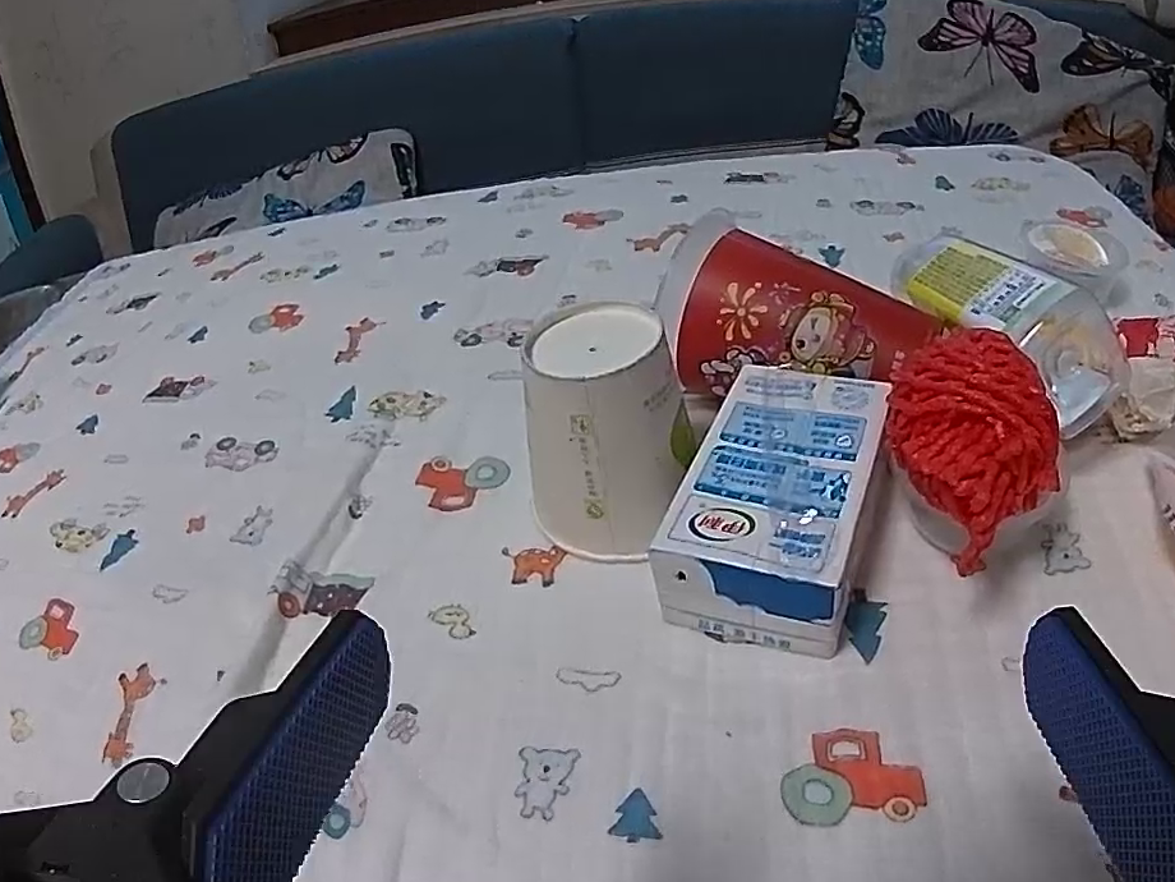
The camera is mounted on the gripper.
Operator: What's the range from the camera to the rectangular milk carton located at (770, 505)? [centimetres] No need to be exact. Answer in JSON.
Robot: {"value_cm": 26}
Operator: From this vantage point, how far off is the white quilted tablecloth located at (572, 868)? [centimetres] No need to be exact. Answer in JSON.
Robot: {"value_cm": 20}
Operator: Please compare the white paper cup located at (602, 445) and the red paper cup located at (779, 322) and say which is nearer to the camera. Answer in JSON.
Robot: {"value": "white paper cup"}
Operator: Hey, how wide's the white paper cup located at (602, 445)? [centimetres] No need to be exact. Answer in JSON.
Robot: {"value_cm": 6}
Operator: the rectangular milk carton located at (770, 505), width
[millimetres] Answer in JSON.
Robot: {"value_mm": 63}
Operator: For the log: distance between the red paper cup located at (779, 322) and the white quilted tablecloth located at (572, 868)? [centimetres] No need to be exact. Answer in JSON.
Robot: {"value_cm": 22}
